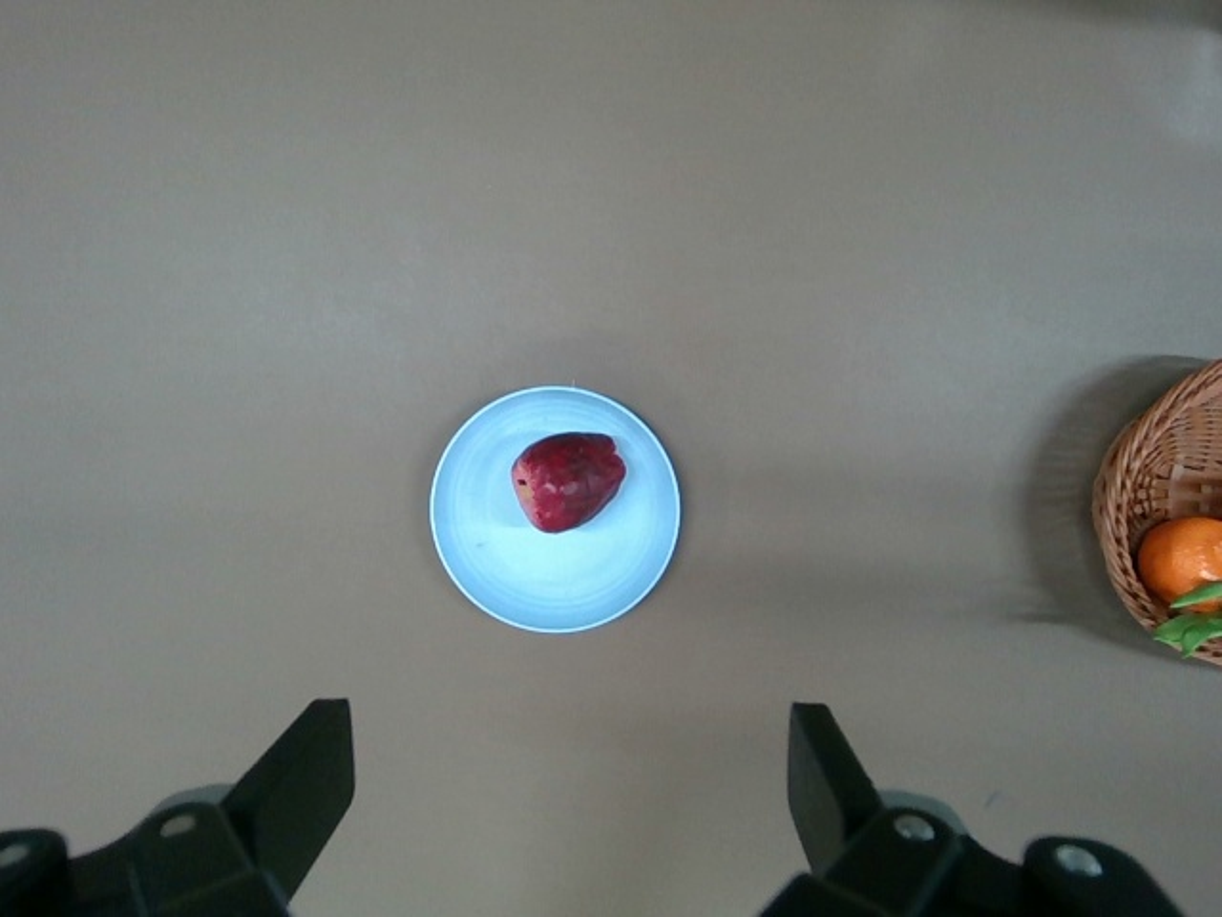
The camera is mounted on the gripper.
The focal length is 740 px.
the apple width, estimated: 8.6 cm.
